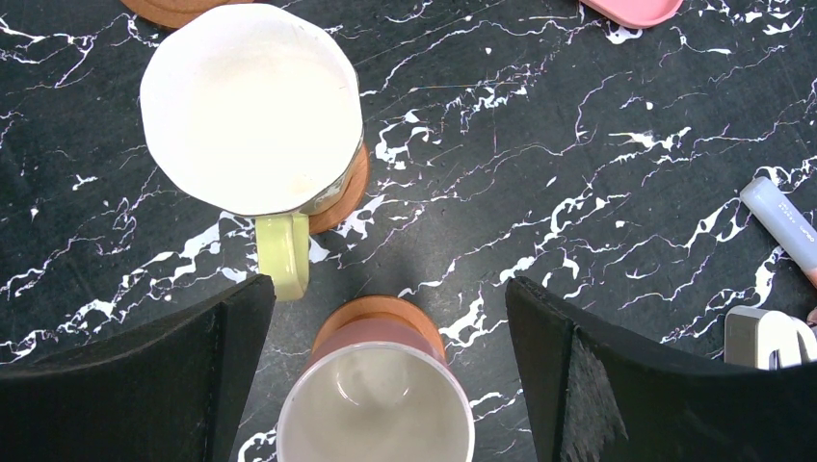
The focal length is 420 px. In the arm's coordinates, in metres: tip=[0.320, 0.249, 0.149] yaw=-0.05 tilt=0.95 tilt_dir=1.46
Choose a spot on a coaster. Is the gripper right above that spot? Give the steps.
Coaster: pixel (335, 214)
Going straight down, the gripper lands at: (378, 275)
Offset right in the image: about -0.028 m
Offset up in the image: about 0.041 m
Image right, in the arm's axes = (cos(yaw), sin(yaw)) = (cos(-0.05), sin(-0.05)) = (0.999, -0.050)
Image up, in the arm's axes = (-sin(yaw), cos(yaw)) = (0.050, 0.999)
Move = offset right * image right + offset up * image up = -0.028 * (0.999, -0.050) + 0.041 * (0.050, 0.999) = (-0.026, 0.042) m
New position = tip + move = (0.320, 0.249) + (-0.026, 0.042) = (0.294, 0.291) m
Distance to move = sqrt((-0.026)^2 + 0.042^2) = 0.049 m
Lined up (within 0.02 m)? 0.049 >= 0.02, so no
